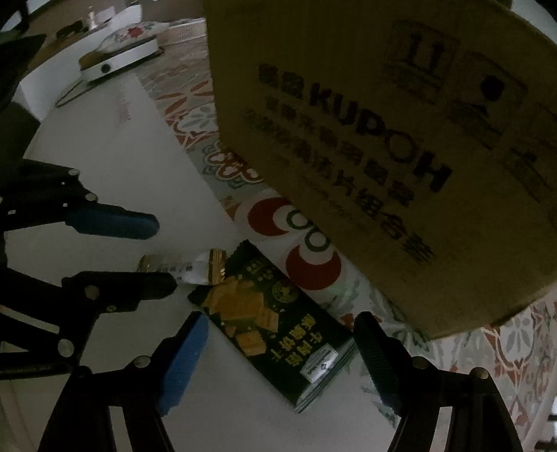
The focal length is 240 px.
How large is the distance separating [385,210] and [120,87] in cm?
53.6

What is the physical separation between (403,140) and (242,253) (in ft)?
0.333

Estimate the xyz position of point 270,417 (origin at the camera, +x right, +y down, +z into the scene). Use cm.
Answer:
(-0.4, 9.5, 9.0)

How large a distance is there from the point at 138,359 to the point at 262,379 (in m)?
0.064

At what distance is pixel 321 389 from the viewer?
0.097m

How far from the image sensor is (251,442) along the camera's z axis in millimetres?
81

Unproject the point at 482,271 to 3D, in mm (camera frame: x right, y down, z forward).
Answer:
(75, 14, 62)

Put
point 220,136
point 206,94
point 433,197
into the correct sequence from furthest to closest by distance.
point 206,94
point 220,136
point 433,197

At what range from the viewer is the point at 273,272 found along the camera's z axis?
127 mm

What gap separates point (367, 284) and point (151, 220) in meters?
0.137

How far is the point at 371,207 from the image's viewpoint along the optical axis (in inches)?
3.96

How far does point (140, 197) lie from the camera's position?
169 mm

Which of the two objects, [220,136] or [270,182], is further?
[220,136]

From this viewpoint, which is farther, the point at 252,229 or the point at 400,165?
the point at 252,229

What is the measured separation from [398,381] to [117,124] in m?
0.374

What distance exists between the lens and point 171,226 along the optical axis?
0.504 ft

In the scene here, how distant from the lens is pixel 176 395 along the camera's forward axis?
6.3 centimetres

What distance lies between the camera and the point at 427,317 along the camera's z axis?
101 mm

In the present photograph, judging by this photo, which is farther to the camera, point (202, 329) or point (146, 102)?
point (146, 102)

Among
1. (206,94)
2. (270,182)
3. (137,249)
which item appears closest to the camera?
(137,249)

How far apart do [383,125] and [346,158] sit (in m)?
0.027

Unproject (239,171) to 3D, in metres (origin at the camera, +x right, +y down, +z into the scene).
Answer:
(-0.031, -0.044, 0.185)

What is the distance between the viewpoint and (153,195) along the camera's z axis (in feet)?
0.557
